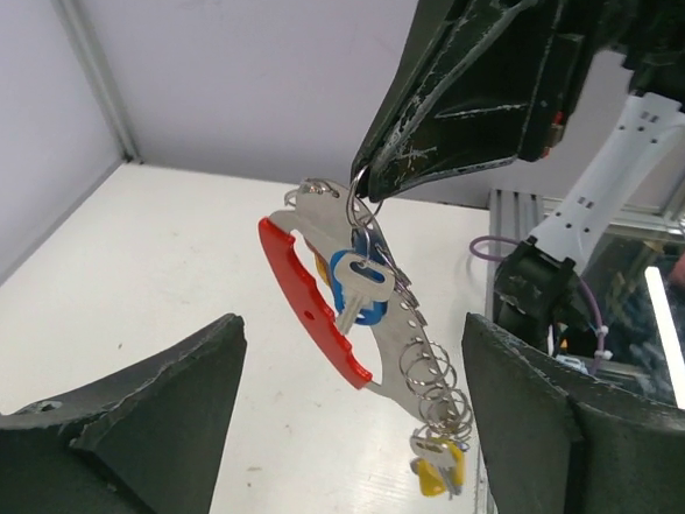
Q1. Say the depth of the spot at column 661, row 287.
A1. ~64.3 centimetres

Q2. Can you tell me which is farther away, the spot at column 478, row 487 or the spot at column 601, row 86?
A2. the spot at column 601, row 86

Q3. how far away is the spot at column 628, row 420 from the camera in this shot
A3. ~6.3 centimetres

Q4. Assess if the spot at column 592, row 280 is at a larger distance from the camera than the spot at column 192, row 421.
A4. yes

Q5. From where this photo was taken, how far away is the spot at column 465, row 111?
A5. ~17.7 centimetres

